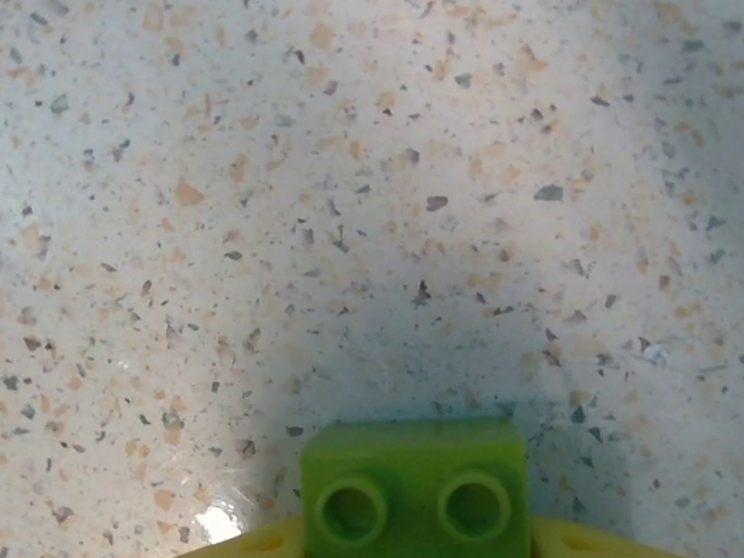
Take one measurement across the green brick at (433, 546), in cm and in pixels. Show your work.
Actual size ~ 3.0 cm
Edges: (308, 552), (529, 542)
Apparent size = sqrt((529 - 308)**2 + (552 - 542)**2) = 221 px
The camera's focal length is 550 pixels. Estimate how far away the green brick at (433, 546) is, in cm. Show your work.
Distance = focal length * actual size / apparent size = 550 * 3.0 / 221 = 7.5 cm
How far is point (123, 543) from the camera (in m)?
0.10
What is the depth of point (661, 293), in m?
0.09
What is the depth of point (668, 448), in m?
0.09
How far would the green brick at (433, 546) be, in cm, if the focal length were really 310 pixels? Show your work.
Distance = focal length * actual size / apparent size = 310 * 3.0 / 221 = 4.2 cm
